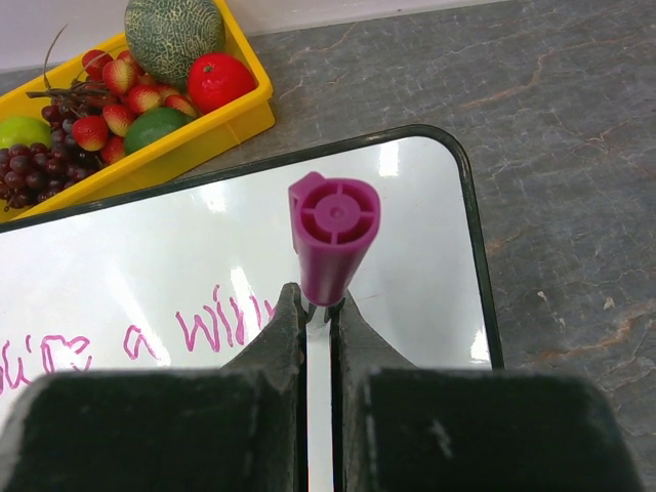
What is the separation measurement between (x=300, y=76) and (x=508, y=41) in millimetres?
250

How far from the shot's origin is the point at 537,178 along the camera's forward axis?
14.71 inches

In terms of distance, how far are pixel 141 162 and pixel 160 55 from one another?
139 mm

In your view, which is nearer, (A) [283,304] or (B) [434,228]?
(A) [283,304]

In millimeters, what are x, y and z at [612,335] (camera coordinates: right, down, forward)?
(219, 68, 304)

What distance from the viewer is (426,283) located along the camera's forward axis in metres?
0.195

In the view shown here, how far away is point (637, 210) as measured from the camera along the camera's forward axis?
1.115 ft

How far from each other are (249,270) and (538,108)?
35.9 centimetres

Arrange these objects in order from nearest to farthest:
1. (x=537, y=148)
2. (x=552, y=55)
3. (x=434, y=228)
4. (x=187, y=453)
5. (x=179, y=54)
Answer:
(x=187, y=453) → (x=434, y=228) → (x=537, y=148) → (x=552, y=55) → (x=179, y=54)

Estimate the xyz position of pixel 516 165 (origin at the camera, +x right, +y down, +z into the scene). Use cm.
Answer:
(18.3, -7.8, 38.5)

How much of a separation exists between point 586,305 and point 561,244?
56mm

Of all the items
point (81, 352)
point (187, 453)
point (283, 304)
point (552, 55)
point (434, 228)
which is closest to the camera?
point (187, 453)

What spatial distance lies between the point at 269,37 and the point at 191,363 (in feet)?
1.623

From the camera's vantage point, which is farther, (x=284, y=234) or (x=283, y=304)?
(x=284, y=234)

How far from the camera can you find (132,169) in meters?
0.431

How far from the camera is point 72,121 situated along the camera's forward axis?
0.478m

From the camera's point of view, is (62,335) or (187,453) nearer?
(187,453)

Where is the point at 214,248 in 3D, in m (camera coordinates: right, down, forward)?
(-0.059, 0.001, 0.214)

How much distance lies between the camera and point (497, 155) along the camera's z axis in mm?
395

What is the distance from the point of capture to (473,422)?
0.033m

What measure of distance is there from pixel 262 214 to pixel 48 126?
49.2 cm

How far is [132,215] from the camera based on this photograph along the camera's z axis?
0.716 feet

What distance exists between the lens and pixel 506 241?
0.354m
